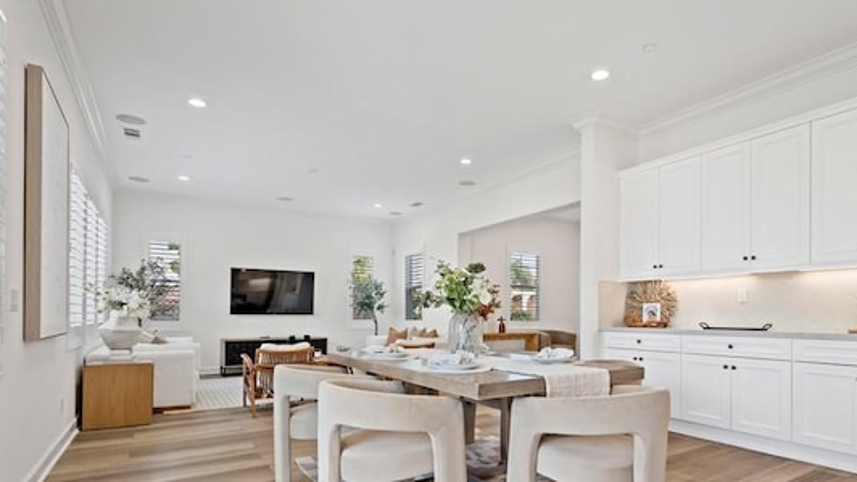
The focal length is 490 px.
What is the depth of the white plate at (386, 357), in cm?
293.6
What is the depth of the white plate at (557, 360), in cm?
273.3
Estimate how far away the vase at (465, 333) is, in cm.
290.6
